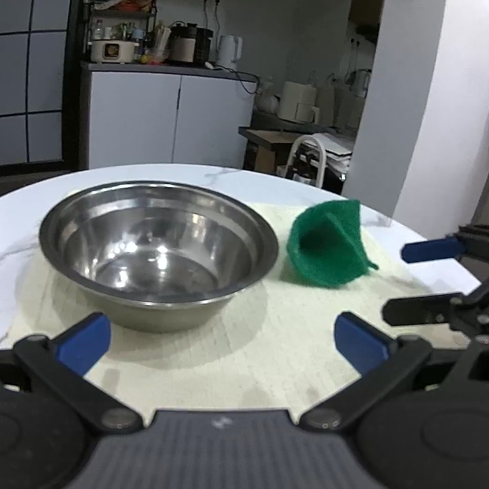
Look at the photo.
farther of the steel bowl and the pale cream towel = The steel bowl
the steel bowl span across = 14cm
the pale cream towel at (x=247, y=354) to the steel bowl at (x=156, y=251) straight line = 11cm
